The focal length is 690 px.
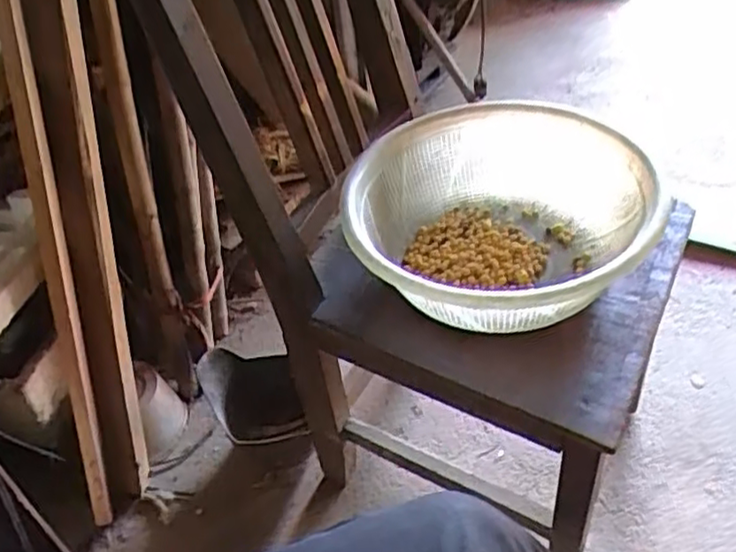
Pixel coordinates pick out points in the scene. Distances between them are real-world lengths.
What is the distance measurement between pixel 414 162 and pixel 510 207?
0.373 feet

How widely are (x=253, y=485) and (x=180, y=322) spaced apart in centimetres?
24.9

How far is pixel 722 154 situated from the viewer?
1.34 meters

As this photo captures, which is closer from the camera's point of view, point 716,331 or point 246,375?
point 246,375

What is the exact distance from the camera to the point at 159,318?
0.99 metres

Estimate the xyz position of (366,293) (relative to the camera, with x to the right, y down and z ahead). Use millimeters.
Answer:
(-1, 16, 656)

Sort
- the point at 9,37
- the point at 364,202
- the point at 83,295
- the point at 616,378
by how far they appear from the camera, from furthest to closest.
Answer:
the point at 83,295 → the point at 9,37 → the point at 364,202 → the point at 616,378

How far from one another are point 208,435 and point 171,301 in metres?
0.20

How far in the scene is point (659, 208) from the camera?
1.895ft

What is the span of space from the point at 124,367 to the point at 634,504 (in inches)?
26.12

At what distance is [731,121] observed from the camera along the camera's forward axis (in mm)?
1434

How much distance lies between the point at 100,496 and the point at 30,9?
583mm

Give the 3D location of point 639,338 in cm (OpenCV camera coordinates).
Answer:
(23.4, 5.4, 59.5)

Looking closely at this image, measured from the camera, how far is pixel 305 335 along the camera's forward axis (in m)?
0.69

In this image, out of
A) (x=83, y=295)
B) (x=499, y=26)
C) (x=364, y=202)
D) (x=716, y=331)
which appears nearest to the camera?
(x=364, y=202)

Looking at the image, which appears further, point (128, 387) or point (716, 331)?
point (716, 331)

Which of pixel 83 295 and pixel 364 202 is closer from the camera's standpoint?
pixel 364 202

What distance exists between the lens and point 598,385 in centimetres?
56.4

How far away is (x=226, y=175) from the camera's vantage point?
2.069ft

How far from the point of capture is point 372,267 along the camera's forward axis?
0.57m

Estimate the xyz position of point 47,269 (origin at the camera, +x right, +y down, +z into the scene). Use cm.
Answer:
(-38.7, -0.8, 83.3)

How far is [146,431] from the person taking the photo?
972mm

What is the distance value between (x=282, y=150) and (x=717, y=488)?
0.80 meters
